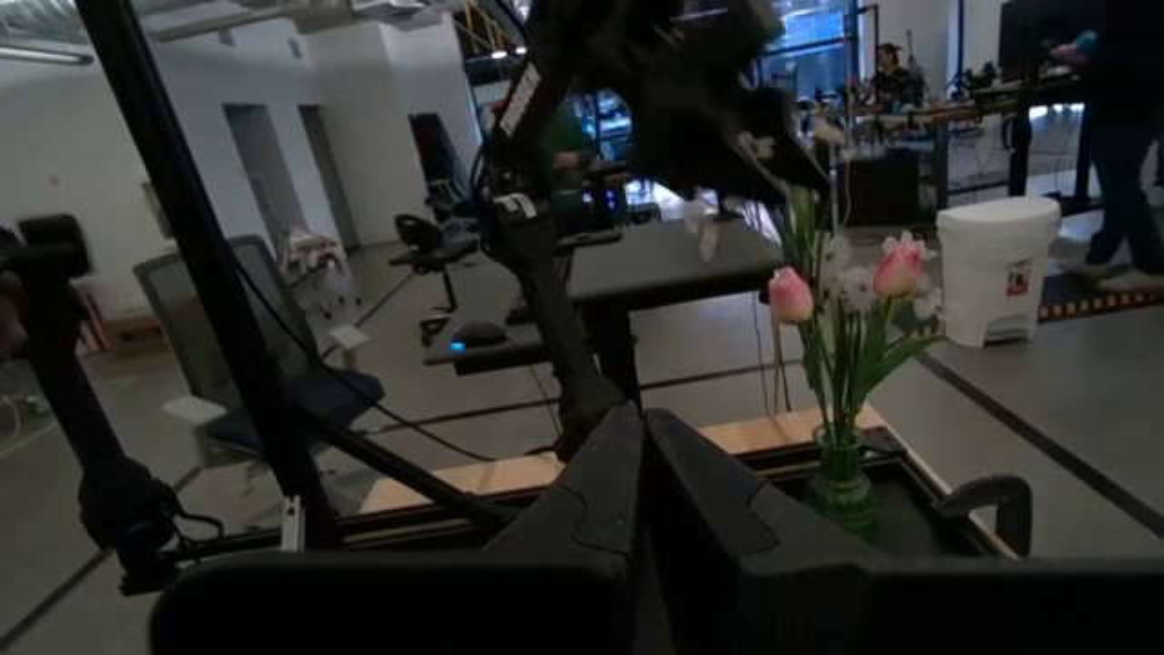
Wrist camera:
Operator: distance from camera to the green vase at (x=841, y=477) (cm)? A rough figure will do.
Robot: approx. 60 cm
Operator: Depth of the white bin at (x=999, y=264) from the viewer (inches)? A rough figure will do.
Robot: approx. 101 in
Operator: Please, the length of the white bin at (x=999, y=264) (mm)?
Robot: approx. 645 mm
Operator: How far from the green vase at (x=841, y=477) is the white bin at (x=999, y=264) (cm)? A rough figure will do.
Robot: approx. 254 cm
